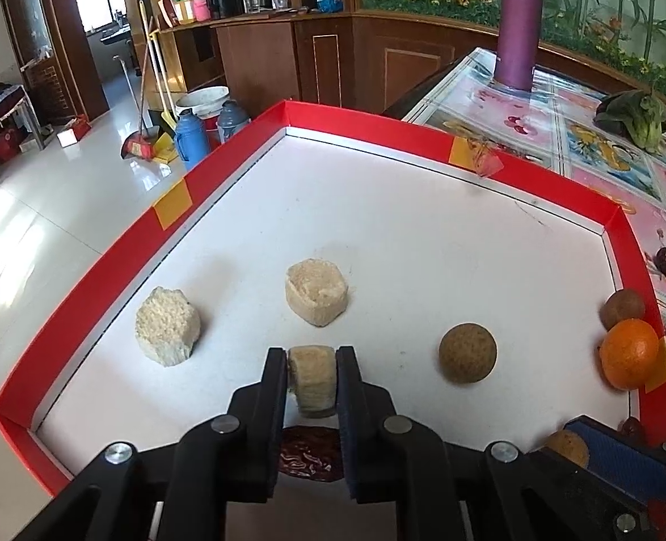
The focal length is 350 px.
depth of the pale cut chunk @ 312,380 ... 109 mm
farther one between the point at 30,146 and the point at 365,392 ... the point at 30,146
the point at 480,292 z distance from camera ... 159 mm
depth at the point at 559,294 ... 161 mm
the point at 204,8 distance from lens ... 1176 mm
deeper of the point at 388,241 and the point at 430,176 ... the point at 430,176
